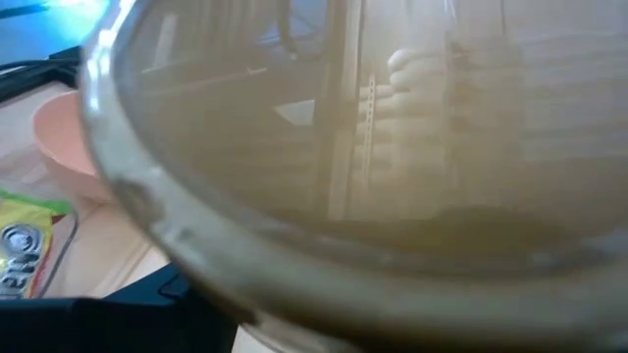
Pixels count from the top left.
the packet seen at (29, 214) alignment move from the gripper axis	left 20 centimetres, down 4 centimetres
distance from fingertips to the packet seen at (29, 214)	22 centimetres
